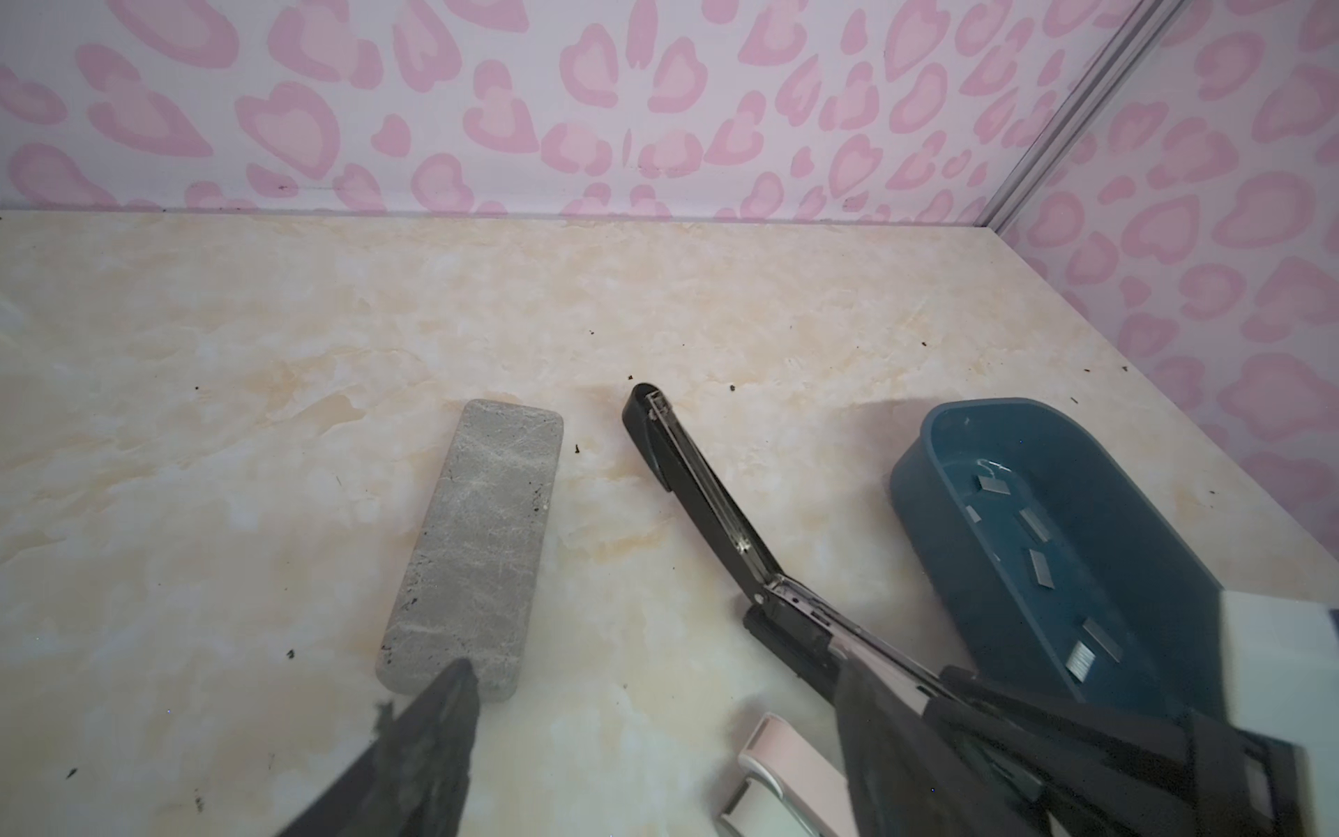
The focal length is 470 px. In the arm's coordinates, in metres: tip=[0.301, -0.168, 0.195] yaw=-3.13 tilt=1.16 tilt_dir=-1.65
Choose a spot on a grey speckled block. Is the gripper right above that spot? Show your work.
Grey speckled block: at (473, 544)
Spot straight below the gripper: (573, 773)
Error right in the image ≈ -0.065 m
Error up in the image ≈ 0.093 m
Image right, in the arm's axes = (cos(yaw), sin(yaw)) = (cos(-3.13), sin(-3.13)) = (-1.000, -0.012)
Image up, in the arm's axes = (-sin(yaw), cos(yaw)) = (0.012, -1.000)
Move = error right × image right + error up × image up = -0.065 × (-1.000, -0.012) + 0.093 × (0.012, -1.000) = (0.066, -0.092) m
Target = tip + move = (0.301, -0.168) + (0.066, -0.092) = (0.367, -0.260) m
Length of the move = √(0.066² + (-0.092)²) = 0.113 m
Lined up (within 0.02 m)? 0.113 ≥ 0.02, so no
